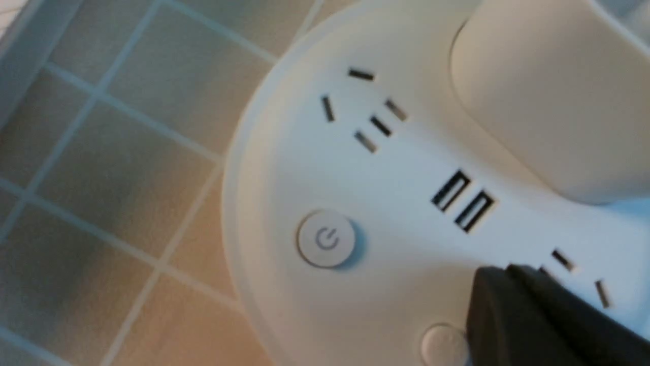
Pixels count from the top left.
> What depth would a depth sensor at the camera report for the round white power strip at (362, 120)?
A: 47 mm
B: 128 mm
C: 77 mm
B
